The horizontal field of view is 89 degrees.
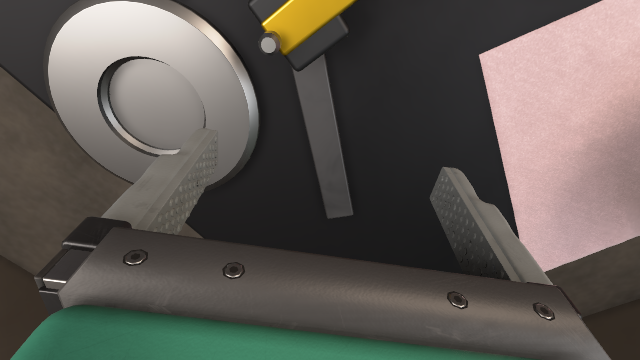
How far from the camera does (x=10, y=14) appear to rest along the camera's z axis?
334 mm

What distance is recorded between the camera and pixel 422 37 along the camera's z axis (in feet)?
1.108

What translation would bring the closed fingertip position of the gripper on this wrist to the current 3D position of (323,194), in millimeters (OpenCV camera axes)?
(0, 26, 270)

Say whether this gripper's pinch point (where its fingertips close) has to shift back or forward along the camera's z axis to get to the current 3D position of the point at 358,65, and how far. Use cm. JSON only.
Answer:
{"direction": "forward", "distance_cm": 18.9}

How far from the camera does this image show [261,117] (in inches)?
15.26

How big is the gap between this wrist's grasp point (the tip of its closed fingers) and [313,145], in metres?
0.235

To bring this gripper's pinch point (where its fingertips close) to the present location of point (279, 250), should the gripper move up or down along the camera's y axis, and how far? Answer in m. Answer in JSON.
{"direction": "down", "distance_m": 0.024}

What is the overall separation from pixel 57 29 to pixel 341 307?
1.361ft

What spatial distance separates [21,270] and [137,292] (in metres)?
2.169

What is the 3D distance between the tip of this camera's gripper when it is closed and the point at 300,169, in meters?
0.262

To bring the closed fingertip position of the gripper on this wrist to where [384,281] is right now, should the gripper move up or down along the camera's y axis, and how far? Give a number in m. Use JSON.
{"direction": "down", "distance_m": 0.030}

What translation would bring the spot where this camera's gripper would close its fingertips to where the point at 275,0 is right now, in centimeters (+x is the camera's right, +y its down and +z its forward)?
(-4.1, -13.8, 9.9)

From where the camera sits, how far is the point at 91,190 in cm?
136.9

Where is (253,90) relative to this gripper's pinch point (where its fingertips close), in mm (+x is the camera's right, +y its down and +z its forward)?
(-78, -92, 197)

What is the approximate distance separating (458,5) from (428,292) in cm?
33.6

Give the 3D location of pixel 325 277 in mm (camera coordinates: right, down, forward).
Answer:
(1, 22, 73)

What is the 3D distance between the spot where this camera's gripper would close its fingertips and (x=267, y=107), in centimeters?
23.9

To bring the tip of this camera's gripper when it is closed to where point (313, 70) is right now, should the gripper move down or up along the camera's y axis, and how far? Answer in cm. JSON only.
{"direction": "up", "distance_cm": 11.0}

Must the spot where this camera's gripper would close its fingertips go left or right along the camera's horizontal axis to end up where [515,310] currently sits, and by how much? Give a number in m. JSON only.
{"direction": "right", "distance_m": 0.040}

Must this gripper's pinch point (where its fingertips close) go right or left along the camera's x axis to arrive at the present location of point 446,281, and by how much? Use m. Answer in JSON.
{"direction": "right", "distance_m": 0.026}
